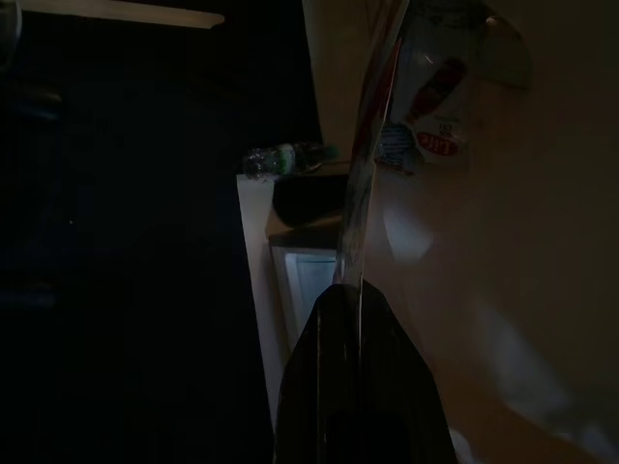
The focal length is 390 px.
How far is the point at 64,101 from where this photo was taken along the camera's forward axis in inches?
23.66

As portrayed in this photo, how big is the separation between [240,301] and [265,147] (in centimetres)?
29.6

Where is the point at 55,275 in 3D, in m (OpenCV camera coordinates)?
(-0.387, 0.076, 0.591)

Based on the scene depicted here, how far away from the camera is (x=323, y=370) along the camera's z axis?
0.239 ft

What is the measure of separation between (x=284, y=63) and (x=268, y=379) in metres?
0.627

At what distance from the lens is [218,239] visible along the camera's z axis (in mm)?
700

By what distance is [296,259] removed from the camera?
667 mm

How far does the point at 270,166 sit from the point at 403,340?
2.199 feet

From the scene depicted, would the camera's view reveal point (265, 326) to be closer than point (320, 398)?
No

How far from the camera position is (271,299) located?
2.432ft

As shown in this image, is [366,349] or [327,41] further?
[327,41]

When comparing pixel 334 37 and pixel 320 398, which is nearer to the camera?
pixel 320 398

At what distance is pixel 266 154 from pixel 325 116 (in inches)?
7.17

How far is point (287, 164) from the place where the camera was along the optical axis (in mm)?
733

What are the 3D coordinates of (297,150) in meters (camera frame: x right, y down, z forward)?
(-0.024, -0.146, 0.749)

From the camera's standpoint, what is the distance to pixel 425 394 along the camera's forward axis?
0.068 meters

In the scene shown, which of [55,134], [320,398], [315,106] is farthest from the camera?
[315,106]

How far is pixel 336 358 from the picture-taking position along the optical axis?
0.075 m

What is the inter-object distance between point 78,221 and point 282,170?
35.0 centimetres

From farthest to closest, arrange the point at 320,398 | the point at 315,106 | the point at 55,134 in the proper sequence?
the point at 315,106 > the point at 55,134 > the point at 320,398

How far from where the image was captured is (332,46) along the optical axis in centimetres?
84.9

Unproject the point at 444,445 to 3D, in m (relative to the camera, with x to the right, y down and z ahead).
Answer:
(0.021, 0.035, 0.062)

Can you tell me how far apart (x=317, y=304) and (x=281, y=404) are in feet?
0.084
